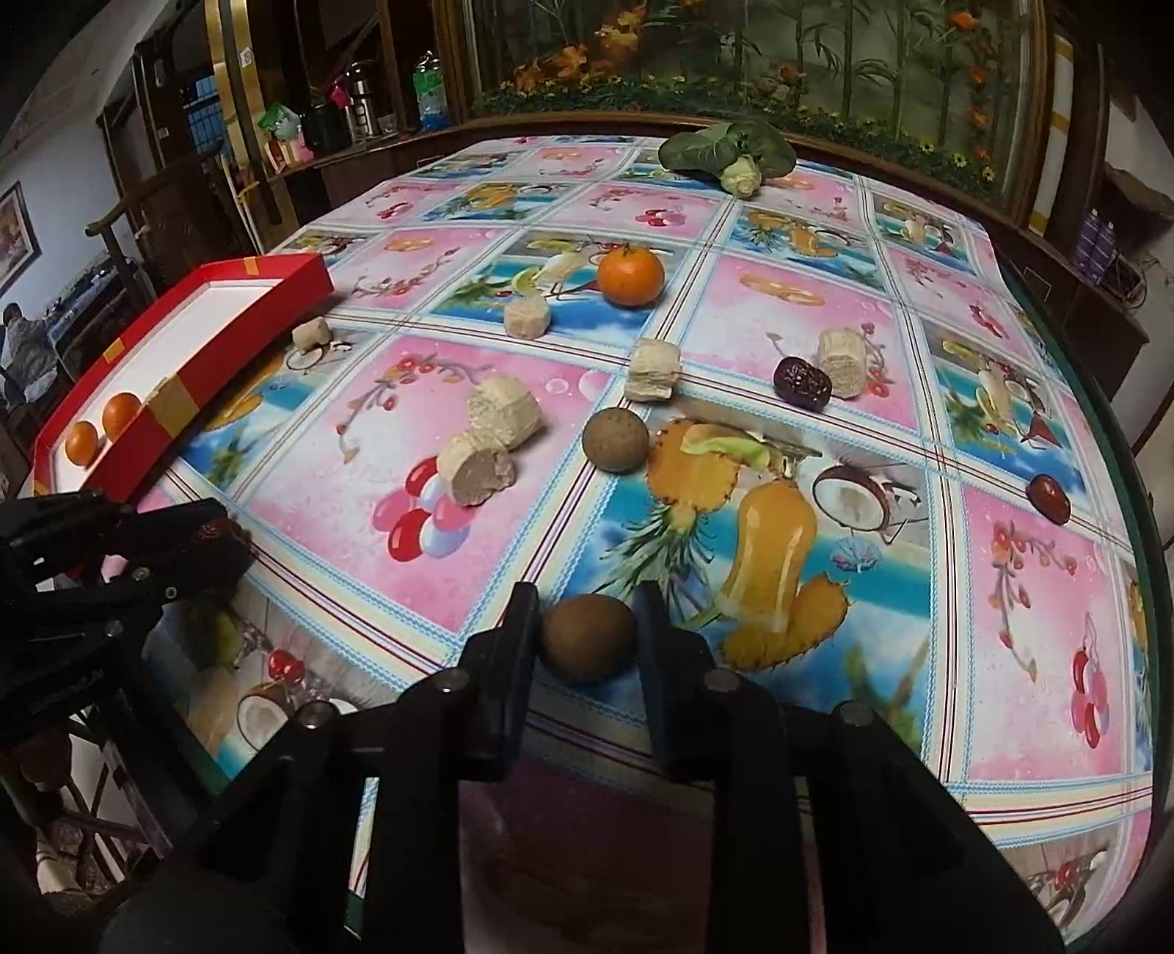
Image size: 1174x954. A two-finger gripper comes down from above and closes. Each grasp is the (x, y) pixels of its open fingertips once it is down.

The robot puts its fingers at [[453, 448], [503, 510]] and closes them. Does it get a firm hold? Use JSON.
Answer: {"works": true}

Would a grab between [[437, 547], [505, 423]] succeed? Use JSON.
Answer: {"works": false, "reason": "blocked"}

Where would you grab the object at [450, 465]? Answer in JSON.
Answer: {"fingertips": [[426, 456], [539, 496]]}

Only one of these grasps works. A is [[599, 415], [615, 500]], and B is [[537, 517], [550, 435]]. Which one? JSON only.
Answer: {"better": "A", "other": "misses"}

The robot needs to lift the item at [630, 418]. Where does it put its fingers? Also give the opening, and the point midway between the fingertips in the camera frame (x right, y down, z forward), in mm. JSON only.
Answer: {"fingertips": [[565, 469], [668, 451]], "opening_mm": 37, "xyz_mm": [12, -8, 156]}

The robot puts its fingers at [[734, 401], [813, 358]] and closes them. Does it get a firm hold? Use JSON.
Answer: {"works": false, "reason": "blocked"}

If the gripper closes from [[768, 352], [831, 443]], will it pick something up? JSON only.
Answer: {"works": true}

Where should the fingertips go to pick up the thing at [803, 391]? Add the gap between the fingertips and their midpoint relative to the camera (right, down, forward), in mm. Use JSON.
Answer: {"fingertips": [[766, 352], [834, 443]], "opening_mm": 60, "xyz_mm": [93, -39, 176]}

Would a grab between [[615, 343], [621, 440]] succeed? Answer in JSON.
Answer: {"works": false, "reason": "slips"}

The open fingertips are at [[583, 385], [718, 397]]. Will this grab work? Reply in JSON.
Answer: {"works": true}

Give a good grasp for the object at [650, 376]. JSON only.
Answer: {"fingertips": [[598, 382], [703, 391]]}

